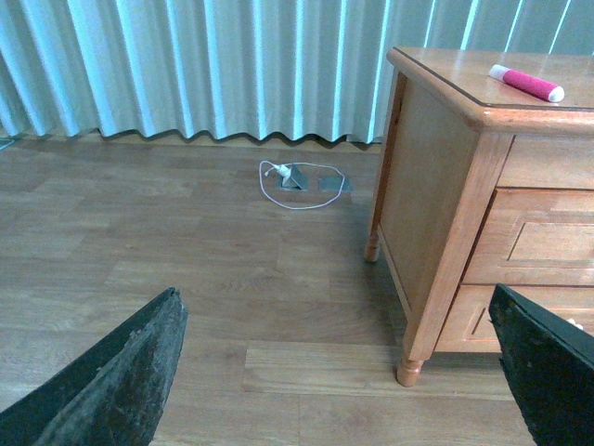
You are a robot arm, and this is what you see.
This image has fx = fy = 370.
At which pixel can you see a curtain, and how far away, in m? 186,65, 1.47 metres
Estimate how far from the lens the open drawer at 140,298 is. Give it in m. open drawer not found
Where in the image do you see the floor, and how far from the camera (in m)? 139,232, 1.06 metres
